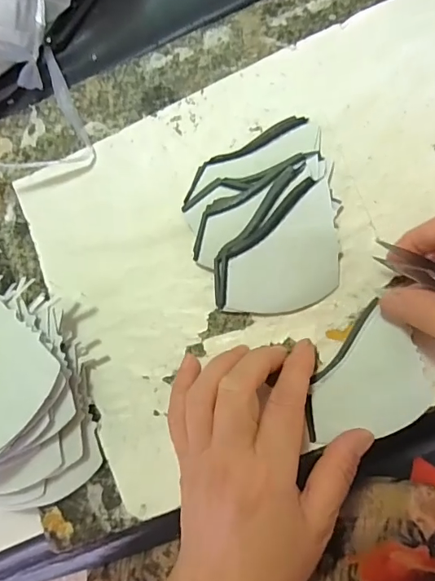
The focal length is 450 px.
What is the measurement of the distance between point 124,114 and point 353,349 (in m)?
0.225

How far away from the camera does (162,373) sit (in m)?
0.306

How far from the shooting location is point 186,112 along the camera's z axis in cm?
31.4

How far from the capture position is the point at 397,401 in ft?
0.913

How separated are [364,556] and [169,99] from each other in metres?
0.349

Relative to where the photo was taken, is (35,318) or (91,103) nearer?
(35,318)

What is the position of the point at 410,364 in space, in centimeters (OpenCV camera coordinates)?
(11.8, 4.5, 27.6)

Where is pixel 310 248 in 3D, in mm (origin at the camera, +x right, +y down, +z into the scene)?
(58, -26, 282)

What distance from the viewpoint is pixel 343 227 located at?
0.293 metres

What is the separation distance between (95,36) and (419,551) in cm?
45.6

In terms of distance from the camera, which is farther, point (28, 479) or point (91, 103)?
point (91, 103)

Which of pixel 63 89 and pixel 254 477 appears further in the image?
pixel 63 89

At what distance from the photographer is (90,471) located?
30.3 cm

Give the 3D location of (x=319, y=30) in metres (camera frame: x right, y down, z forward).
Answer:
(0.071, -0.179, 0.303)

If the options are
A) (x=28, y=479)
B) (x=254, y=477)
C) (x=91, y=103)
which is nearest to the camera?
(x=254, y=477)

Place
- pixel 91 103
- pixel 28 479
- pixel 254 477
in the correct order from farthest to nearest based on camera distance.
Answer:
1. pixel 91 103
2. pixel 28 479
3. pixel 254 477

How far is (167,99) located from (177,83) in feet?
0.045

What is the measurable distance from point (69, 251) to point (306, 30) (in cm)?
22.5

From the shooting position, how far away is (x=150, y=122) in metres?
0.318

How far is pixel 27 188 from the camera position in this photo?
0.328 m

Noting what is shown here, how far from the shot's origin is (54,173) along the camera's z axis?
32.5cm

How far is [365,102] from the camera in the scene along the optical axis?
296 millimetres

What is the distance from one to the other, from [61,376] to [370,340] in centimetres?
18.8
